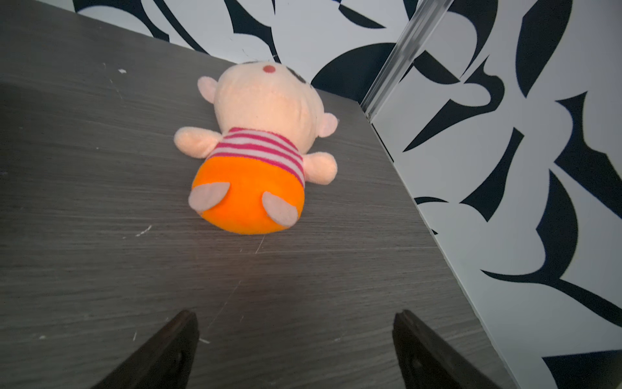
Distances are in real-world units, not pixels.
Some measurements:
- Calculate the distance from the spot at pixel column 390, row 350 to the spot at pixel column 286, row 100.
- 8.6 in
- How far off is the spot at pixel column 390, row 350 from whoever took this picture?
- 7.1 in
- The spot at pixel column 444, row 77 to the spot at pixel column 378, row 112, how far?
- 5.3 in
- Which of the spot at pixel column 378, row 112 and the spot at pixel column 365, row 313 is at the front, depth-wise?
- the spot at pixel column 365, row 313
